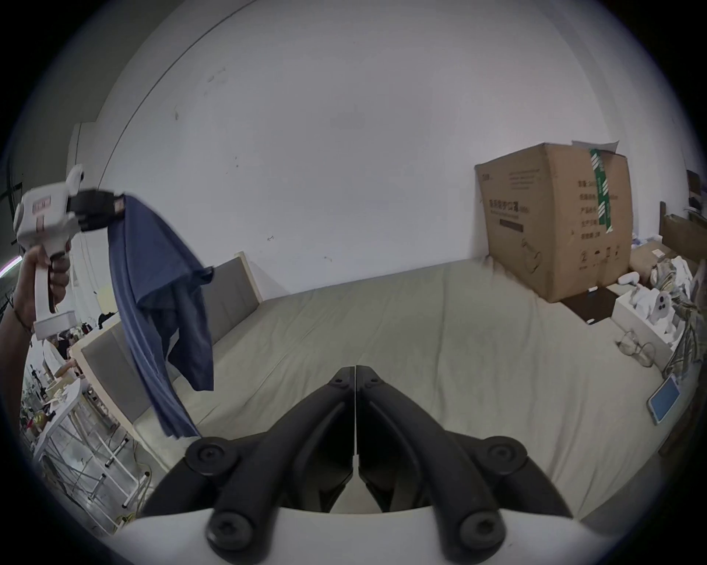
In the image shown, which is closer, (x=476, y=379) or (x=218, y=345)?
(x=476, y=379)

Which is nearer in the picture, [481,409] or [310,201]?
[481,409]

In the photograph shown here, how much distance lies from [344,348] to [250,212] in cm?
107.9

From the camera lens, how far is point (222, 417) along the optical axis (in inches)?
17.10

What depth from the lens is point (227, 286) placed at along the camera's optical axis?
110.8 cm

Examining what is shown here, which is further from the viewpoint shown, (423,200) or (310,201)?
(310,201)

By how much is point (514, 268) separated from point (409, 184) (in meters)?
0.660

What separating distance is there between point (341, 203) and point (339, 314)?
0.610 meters

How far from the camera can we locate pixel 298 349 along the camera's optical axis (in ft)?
2.284

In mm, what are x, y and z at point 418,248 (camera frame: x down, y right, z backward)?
(-190, 359, -1107)

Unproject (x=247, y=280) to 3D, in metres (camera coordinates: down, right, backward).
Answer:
(-0.014, -0.712, -1.295)

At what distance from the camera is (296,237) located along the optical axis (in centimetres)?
120.9

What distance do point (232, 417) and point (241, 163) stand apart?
1.367 metres

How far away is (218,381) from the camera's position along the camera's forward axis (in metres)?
0.601

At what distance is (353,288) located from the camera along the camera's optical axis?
111.6 cm

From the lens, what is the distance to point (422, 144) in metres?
0.892

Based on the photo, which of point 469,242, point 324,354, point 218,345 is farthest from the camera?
point 469,242

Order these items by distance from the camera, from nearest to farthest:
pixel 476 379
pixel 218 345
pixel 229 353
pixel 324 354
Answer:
pixel 476 379
pixel 324 354
pixel 229 353
pixel 218 345

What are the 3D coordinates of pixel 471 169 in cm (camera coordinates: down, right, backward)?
(-59.9, 62.3, -88.9)

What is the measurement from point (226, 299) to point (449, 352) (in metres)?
1.160

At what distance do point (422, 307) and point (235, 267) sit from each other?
1138mm

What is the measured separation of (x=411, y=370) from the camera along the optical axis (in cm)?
46.9

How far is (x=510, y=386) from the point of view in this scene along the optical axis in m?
0.319
